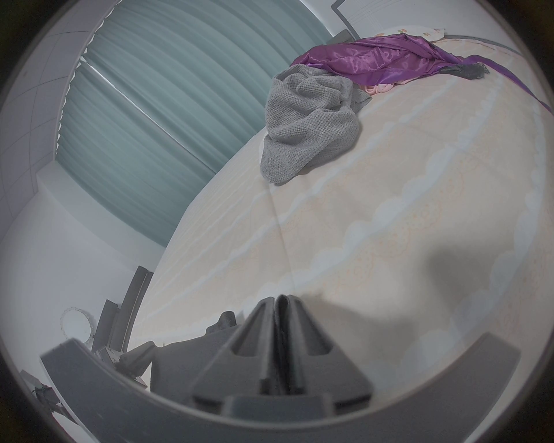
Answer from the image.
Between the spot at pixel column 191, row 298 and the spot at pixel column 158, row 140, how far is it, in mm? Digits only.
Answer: 1667
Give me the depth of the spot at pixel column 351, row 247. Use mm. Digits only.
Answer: 93
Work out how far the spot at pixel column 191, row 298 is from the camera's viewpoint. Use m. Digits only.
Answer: 0.207
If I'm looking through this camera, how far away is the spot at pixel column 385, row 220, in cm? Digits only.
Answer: 8.6
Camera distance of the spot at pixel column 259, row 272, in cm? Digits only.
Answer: 14.0
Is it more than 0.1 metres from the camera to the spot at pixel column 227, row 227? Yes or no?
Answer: yes
